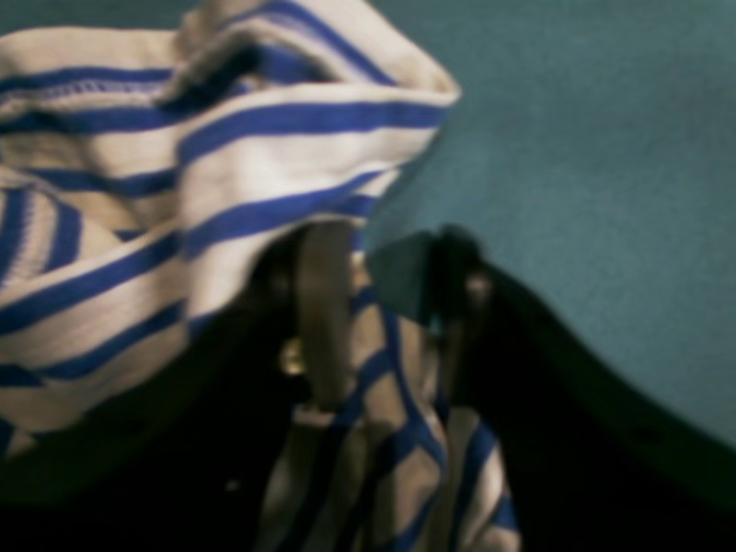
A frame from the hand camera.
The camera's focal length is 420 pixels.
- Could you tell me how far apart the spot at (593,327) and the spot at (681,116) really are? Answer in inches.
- 2.2 inches
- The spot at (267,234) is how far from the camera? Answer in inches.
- 3.7 inches
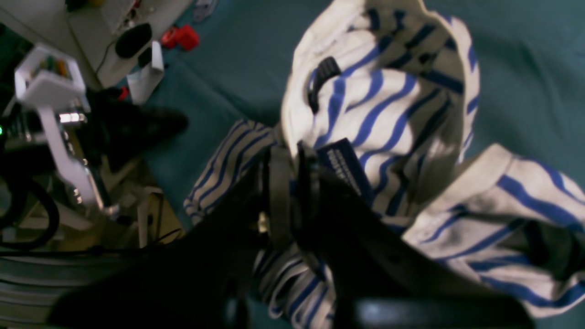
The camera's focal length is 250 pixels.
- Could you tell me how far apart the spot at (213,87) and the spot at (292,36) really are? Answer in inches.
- 5.2 inches
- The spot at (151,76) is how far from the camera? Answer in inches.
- 17.2 inches
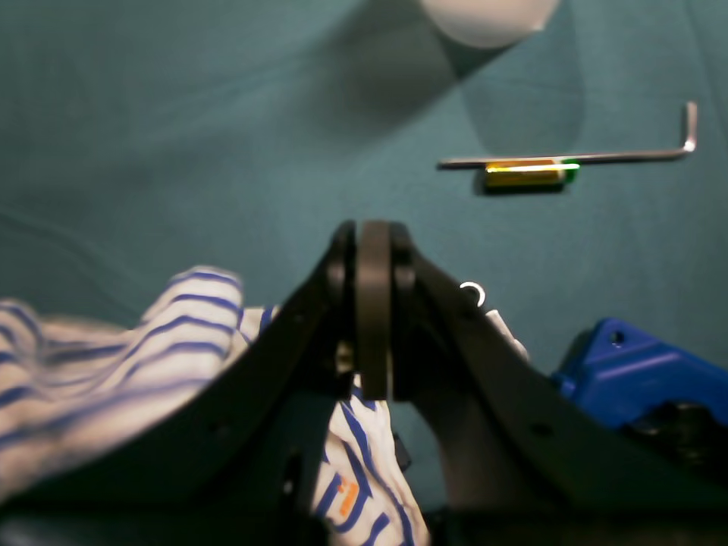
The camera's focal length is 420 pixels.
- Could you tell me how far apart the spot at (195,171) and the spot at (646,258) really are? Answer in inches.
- 10.5 inches
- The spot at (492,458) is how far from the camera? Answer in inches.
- 2.4 inches
